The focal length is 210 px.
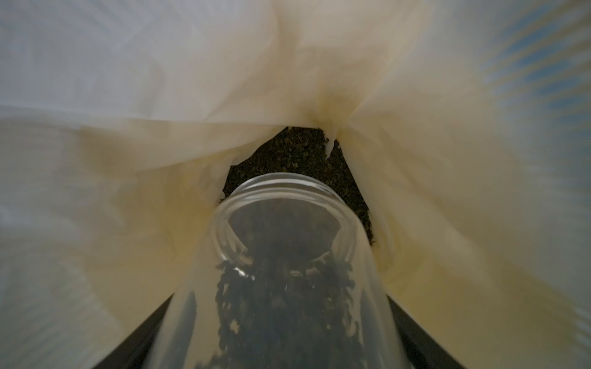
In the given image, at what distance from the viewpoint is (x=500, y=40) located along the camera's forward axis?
0.068 m

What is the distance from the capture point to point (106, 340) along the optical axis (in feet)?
0.375

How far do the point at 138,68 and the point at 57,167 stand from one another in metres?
0.057

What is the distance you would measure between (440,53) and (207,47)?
98mm

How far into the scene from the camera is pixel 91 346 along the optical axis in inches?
4.27

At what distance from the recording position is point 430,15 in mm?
78

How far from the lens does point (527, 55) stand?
66mm

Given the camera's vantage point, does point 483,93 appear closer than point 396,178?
Yes

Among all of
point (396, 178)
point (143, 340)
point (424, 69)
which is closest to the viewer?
point (143, 340)

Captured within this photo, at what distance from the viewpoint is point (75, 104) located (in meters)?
0.076

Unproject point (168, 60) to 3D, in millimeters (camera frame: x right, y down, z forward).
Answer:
(-46, -47, 84)

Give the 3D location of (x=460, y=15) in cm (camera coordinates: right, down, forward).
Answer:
(6.2, -5.5, 7.2)

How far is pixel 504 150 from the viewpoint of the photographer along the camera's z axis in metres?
0.086

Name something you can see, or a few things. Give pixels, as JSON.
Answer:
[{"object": "white liner", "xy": [143, 143]}, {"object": "tea leaves", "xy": [280, 303]}]

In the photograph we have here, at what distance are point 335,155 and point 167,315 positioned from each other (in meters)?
0.238

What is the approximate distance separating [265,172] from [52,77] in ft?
0.694

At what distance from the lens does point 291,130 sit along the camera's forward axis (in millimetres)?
276

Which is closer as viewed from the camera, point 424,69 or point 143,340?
point 143,340
